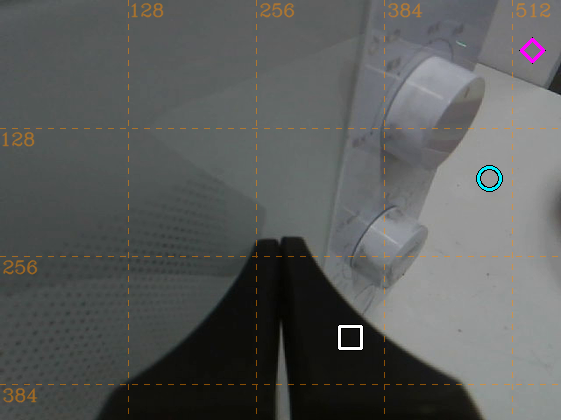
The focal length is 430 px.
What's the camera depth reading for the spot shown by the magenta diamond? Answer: The depth is 46.4 centimetres.
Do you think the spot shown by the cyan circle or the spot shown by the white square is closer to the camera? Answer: It looks like the spot shown by the white square is nearer.
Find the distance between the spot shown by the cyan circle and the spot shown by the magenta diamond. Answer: They're about 18.5 centimetres apart.
